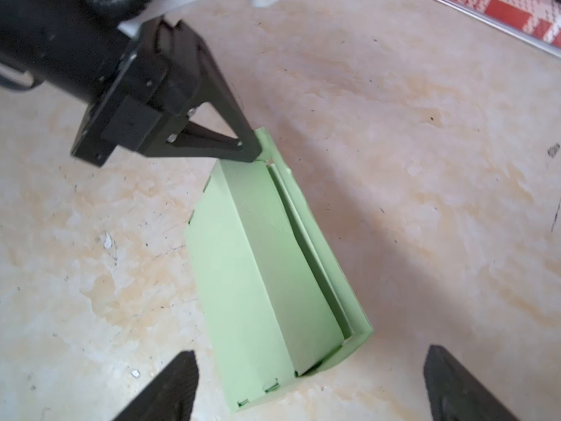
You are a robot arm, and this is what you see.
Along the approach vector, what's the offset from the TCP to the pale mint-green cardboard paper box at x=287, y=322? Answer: That'd be 2.2 inches.
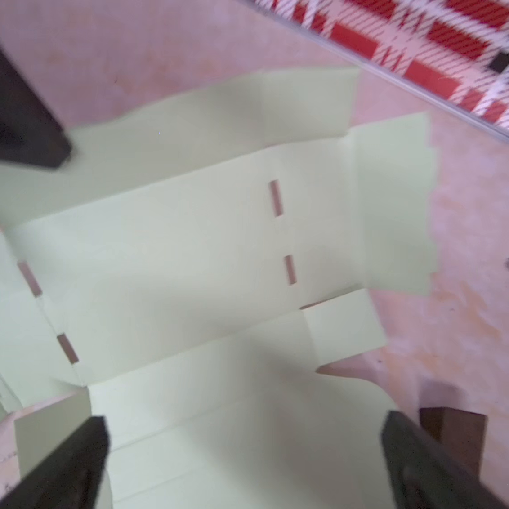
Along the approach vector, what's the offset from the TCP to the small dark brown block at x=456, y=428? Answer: That'd be 2.5 inches.
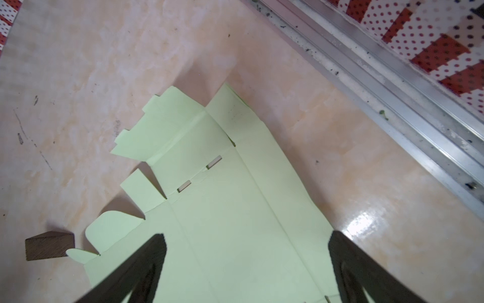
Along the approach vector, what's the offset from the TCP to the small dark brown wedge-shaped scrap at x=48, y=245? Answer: That'd be 3.9 inches.
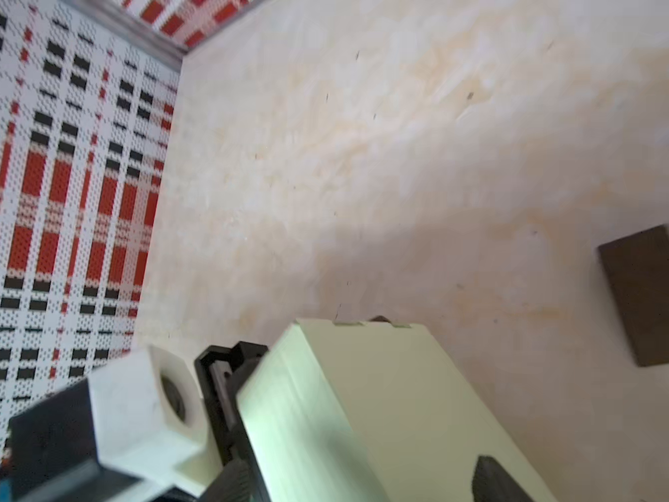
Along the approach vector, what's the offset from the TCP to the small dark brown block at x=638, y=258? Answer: That'd be 3.7 inches.
